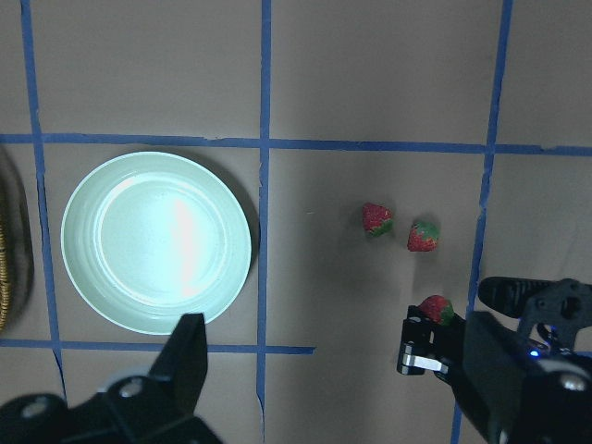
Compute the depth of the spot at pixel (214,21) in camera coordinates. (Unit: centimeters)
Its depth is about 42.8 centimeters.
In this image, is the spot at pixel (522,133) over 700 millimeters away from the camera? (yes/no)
no
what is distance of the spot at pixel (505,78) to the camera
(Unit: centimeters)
It's 44.2 centimeters away.
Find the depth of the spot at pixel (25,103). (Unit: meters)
Somewhere near 0.443 meters.
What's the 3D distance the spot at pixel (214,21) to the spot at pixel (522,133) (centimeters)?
That's roughly 33.7 centimeters.
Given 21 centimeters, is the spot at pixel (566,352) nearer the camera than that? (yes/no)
no
